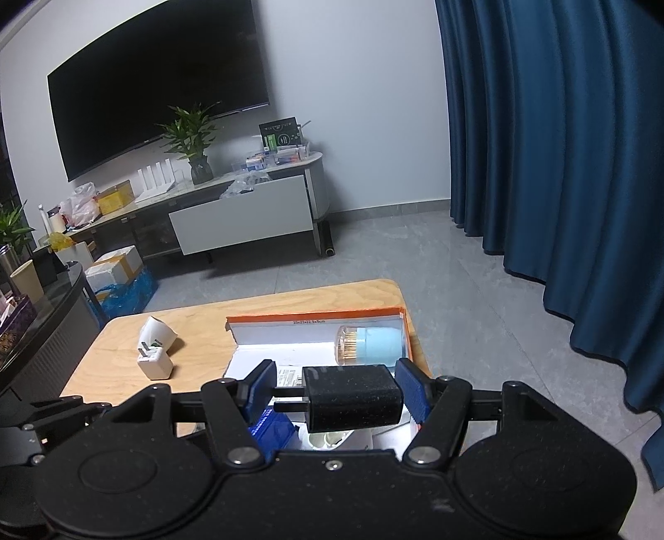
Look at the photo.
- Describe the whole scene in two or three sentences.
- A black gripper holds a small black block-shaped item above an open box on a wooden table, with white objects sitting on the table to the left. Behind it, a long cabinet with plants and assorted items stands below a large wall-mounted screen. A dark blue curtain hangs on the right over a grey tiled floor.
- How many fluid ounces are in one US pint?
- There are 16 US fluid ounces in one US pint.
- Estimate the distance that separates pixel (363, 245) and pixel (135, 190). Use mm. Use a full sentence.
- The actual distance between pixel (363, 245) and pixel (135, 190) is close to 1279 millimeters.
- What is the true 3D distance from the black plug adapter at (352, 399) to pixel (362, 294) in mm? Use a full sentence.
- In the real scene, the black plug adapter at (352, 399) and pixel (362, 294) are separated by 339 millimeters, point to point.
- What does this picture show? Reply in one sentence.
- It shows a view from behind a black gripper holding a small dark object over an open box on a table in a room.
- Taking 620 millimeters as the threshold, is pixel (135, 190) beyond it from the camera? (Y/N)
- Y.
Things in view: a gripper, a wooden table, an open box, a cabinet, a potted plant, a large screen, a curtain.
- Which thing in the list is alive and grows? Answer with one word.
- Plant
